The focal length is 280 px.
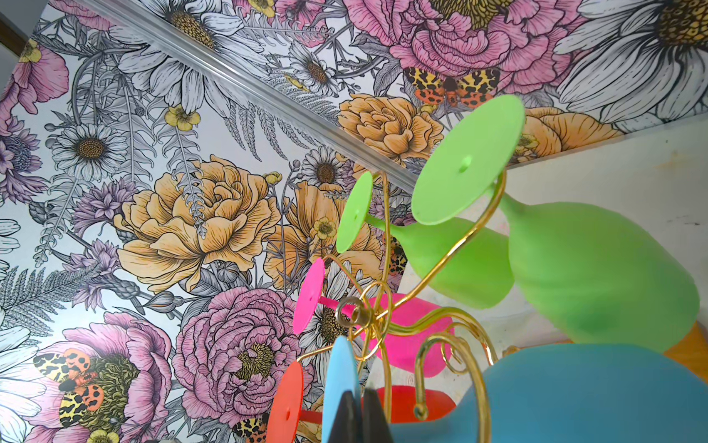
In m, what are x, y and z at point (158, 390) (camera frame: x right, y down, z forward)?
(-0.457, 0.369, 0.632)

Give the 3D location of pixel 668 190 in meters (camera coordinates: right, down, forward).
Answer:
(0.382, -0.035, 0.337)

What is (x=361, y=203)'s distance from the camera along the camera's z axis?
0.244 metres

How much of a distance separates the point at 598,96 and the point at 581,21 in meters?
0.117

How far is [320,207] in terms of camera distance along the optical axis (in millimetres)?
785

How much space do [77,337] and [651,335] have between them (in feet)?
2.940

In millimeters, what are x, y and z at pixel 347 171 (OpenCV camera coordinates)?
(-18, -128, 818)

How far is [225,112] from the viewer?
713 millimetres

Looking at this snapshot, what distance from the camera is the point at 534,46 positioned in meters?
0.372

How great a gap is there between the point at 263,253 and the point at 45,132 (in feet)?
1.574

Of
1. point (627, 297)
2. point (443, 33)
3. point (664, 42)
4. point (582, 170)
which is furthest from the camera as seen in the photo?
point (582, 170)

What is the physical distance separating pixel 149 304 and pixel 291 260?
0.332 metres

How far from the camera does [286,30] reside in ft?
1.748

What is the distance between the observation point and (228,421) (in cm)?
67.8

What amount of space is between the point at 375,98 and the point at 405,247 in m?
0.424

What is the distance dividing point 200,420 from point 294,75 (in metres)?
0.794

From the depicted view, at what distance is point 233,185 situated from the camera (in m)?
0.711

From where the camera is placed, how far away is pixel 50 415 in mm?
566

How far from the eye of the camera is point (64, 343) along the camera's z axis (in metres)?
0.581

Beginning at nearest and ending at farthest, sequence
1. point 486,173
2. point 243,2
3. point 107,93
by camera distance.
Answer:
1. point 486,173
2. point 243,2
3. point 107,93

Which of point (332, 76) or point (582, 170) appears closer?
point (582, 170)

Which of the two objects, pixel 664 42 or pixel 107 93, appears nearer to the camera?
pixel 664 42
